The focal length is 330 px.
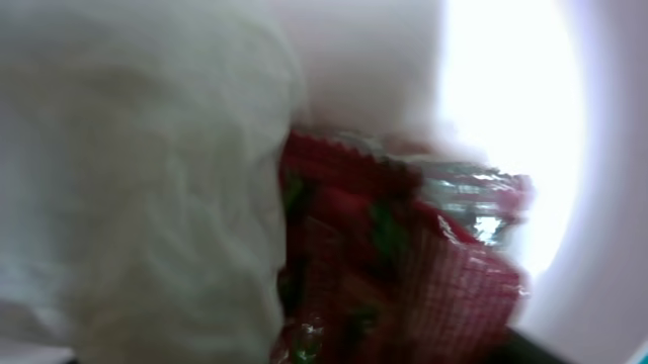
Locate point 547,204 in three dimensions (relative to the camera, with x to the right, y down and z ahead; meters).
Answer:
(0.056, 0.006, 0.082)

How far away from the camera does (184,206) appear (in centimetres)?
7.5

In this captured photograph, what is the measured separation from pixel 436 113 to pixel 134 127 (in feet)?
0.221

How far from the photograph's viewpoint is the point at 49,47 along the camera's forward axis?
0.068m

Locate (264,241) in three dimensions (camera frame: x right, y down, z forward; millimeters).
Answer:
(-14, 14, 79)

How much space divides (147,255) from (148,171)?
19 mm

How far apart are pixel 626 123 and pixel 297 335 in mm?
89

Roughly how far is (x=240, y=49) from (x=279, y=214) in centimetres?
3.8

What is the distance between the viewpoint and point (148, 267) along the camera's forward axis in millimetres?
74

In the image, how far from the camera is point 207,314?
0.079 m

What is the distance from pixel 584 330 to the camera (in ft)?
0.279

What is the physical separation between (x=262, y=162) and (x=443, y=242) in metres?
0.043

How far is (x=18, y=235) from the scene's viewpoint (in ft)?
0.237

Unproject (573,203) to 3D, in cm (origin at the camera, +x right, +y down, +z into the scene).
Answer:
(6.2, 0.5, 8.1)

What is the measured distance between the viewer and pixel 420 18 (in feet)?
0.221

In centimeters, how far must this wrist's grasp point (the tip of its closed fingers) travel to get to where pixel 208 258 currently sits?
3.6

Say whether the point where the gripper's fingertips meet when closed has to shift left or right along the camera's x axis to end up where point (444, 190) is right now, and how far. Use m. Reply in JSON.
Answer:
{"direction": "right", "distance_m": 0.027}

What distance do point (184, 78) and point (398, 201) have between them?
0.174 feet

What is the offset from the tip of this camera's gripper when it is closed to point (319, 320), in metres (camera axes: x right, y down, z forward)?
(0.000, -0.002, -0.019)

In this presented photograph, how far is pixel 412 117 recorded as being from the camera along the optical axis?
7.6 centimetres

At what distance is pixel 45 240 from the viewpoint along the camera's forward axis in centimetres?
7.3
